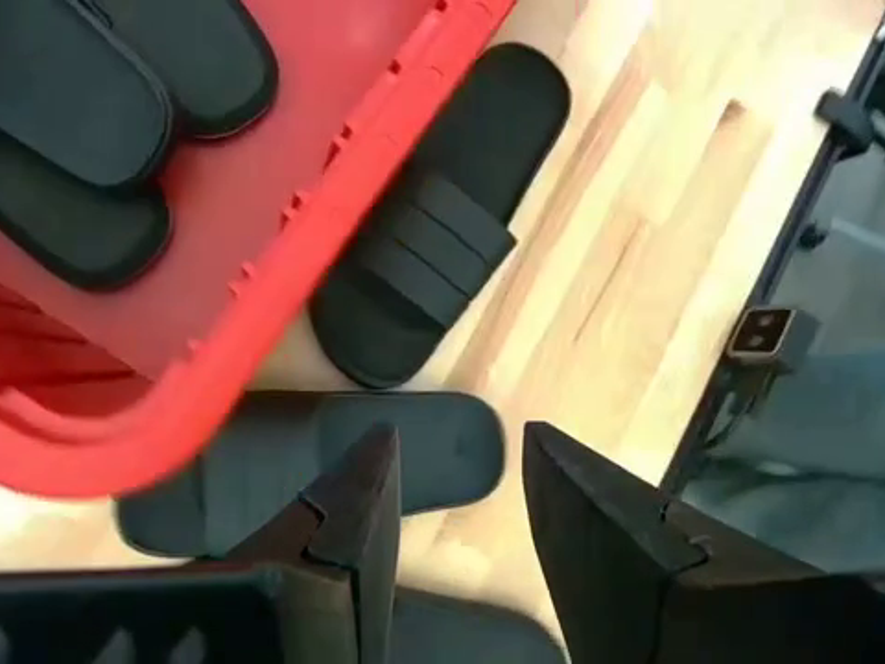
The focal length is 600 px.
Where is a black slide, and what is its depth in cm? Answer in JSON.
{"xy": [421, 260], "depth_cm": 36.6}
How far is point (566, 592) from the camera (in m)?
0.09
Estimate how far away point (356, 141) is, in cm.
20.6
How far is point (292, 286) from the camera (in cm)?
19.9
